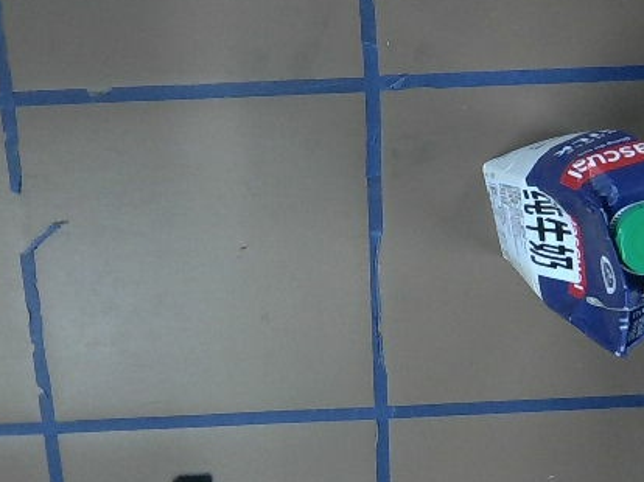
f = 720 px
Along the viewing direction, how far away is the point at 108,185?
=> The point at 108,185 appears at a camera distance of 50.6 cm.
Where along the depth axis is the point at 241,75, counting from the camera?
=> The distance from the camera to the point at 241,75 is 48.5 cm.
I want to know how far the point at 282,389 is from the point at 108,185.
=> Measured in 3D, the distance from the point at 282,389 to the point at 108,185 is 18.9 cm.
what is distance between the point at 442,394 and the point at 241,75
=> From the point at 442,394 to the point at 241,75 it is 26.7 cm.
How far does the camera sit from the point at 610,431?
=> As far as I can tell, the point at 610,431 is 52.8 cm from the camera.
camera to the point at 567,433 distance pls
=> The z-distance from the camera to the point at 567,433 is 53.0 cm.
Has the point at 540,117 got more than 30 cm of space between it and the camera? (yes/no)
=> yes
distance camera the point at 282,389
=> From the viewpoint of this photo, the point at 282,389 is 53.3 cm away.
